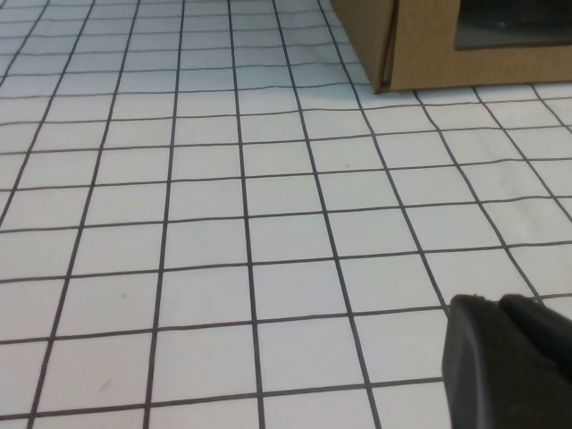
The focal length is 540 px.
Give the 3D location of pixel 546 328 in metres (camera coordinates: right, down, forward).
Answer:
(0.047, 0.019, 0.097)

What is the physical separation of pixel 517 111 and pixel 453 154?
0.082 metres

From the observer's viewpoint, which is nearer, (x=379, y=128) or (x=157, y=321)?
(x=157, y=321)

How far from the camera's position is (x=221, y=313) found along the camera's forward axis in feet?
0.868

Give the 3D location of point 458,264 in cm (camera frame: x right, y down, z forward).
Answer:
(9.5, 2.3, 29.1)

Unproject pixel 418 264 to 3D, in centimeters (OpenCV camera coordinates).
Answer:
(7.4, 2.3, 29.1)

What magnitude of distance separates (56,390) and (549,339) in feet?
0.675

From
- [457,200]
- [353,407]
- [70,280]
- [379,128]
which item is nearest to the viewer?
[353,407]

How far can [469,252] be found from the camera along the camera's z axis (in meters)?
0.298

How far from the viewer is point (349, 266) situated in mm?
289

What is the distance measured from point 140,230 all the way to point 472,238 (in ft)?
0.614

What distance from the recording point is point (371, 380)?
0.783 feet

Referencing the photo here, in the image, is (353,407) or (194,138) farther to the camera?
(194,138)

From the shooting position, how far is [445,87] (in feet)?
1.412

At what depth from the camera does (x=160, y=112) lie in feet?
1.318

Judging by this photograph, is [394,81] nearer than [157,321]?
No

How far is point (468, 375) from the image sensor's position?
9.3cm

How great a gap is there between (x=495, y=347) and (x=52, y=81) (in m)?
0.426

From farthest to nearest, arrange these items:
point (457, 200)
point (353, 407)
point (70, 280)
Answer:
point (457, 200)
point (70, 280)
point (353, 407)

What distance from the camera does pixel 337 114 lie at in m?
0.402

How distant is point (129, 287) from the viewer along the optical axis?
0.908ft

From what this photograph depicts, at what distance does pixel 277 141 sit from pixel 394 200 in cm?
9.5

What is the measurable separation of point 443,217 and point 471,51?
15.5 centimetres
